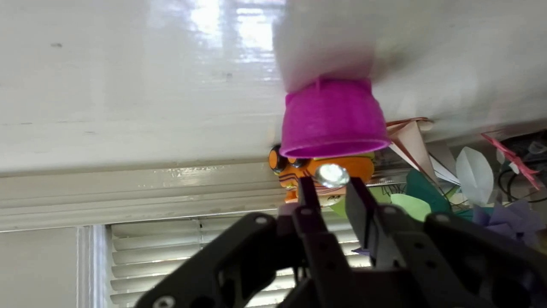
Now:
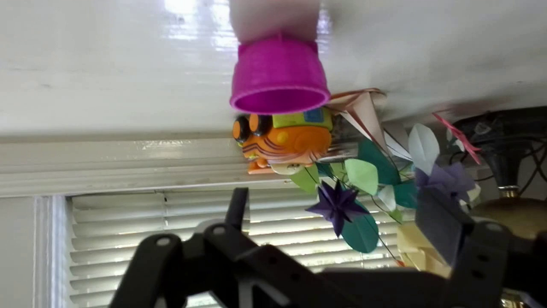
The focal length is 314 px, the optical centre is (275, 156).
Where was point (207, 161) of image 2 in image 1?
[241, 188]
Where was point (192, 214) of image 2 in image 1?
hidden
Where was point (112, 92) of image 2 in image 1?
[152, 134]
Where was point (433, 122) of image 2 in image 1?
[480, 140]
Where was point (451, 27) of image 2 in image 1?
[523, 62]
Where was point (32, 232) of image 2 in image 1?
[75, 261]
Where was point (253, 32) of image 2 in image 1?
[303, 80]
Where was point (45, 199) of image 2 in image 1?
[86, 229]
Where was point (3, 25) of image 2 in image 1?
[52, 90]
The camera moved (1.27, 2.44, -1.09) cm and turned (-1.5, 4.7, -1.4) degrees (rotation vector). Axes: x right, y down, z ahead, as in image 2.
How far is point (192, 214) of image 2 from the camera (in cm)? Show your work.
In image 1: hidden, so can't triangulate
Depth by eye ≈ 48.3 cm
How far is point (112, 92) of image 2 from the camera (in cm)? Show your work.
In image 1: (152, 134)
Lens distortion: small
Corrected for the turn = (152, 134) rotated by (1.5, -4.7, 1.4) degrees = (122, 121)
Parallax in y = 121 − 92 = 29 px
Pixels from centre = 121 − 156 = -35 px
Depth = (focal length × move down − pixels from centre × move ahead) / parallax = (314 × 2.44 − (-35) × (-1.09)) / 29 = (766.16 − 38.15) / 29 = 728.01 / 29 = 25.1 cm
